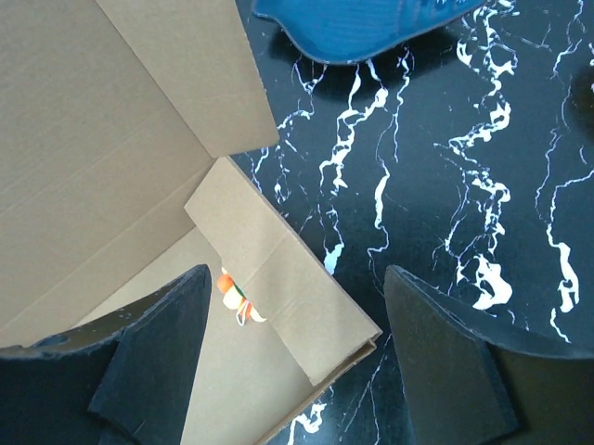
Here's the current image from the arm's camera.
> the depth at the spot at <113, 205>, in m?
About 0.248 m from the camera.
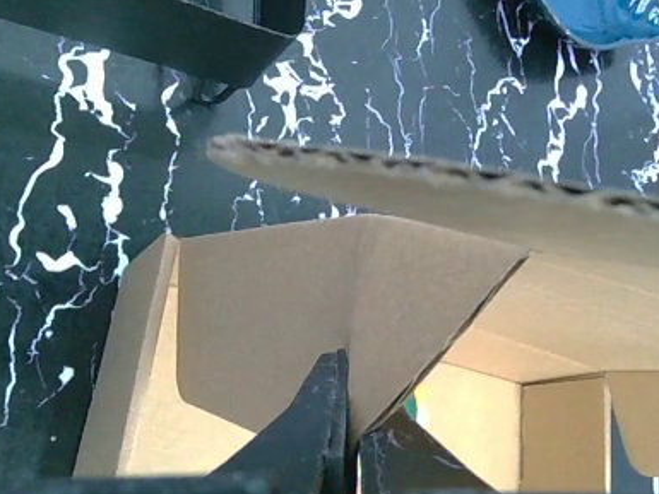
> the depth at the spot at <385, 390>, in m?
About 0.099 m from the camera.
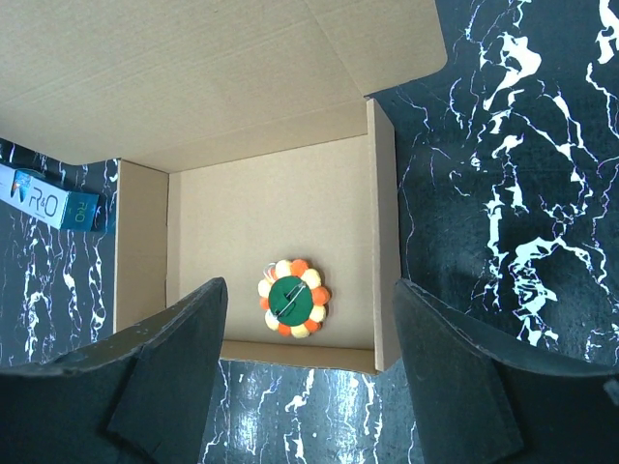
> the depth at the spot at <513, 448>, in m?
About 0.064 m from the camera.
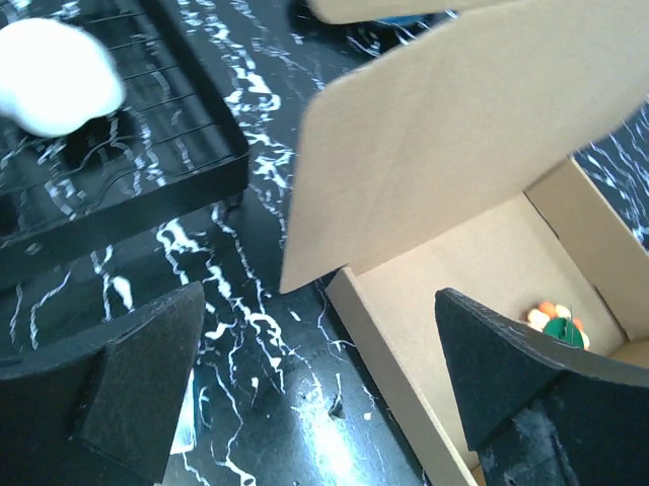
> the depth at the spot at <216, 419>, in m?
About 0.280 m from the camera.
